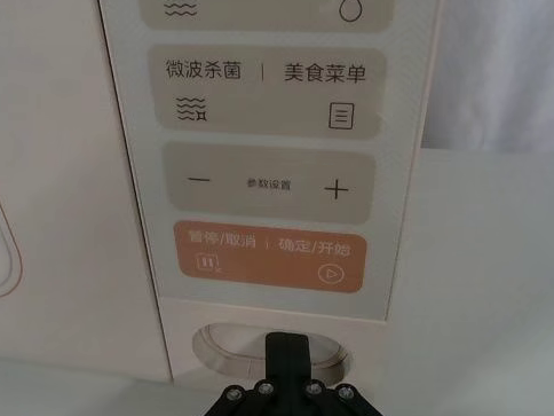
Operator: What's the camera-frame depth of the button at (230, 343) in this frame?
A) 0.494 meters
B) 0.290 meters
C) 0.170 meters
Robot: C
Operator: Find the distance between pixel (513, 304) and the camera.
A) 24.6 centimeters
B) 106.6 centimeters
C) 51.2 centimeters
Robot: A
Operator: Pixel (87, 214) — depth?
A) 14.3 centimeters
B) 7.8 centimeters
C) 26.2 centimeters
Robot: A
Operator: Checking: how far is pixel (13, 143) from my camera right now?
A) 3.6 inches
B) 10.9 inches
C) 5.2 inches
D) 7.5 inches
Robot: C
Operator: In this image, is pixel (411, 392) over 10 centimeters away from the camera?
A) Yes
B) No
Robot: A
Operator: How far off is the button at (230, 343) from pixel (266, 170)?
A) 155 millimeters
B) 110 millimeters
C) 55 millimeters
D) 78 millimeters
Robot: D
